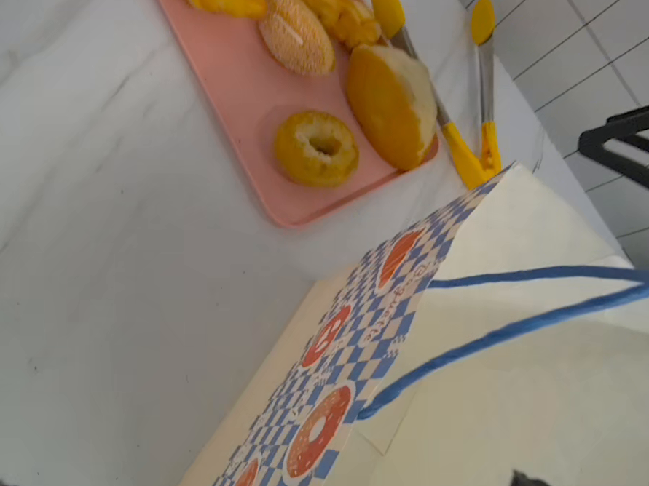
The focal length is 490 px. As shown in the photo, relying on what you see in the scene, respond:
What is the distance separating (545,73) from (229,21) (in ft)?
1.607

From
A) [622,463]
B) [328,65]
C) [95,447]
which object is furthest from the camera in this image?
[328,65]

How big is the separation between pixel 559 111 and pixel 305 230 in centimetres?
48.1

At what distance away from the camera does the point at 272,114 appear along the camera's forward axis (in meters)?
0.561

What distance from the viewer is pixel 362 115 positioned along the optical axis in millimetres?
607

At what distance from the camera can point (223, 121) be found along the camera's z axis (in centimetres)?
52.7

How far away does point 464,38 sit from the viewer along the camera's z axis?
30.51 inches

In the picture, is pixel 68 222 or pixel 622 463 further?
pixel 68 222

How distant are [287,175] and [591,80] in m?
0.486

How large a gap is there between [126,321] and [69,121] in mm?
195

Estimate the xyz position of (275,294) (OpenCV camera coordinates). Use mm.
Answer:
(-53, 50, 509)

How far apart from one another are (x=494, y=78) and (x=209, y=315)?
53.6cm

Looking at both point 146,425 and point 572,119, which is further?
point 572,119

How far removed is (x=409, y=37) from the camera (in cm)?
71.7

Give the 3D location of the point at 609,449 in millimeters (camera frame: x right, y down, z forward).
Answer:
(178, 123, 350)

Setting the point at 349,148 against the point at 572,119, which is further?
the point at 572,119

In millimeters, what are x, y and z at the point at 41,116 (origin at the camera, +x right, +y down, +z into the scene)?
(-276, -116, 436)

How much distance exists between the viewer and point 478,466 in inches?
16.43

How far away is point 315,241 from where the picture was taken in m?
0.549

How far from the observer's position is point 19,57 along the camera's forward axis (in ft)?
1.441

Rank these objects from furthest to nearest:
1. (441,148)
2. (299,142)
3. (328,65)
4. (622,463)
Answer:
(441,148), (328,65), (299,142), (622,463)

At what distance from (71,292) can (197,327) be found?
0.121 m

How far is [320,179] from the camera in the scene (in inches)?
21.21
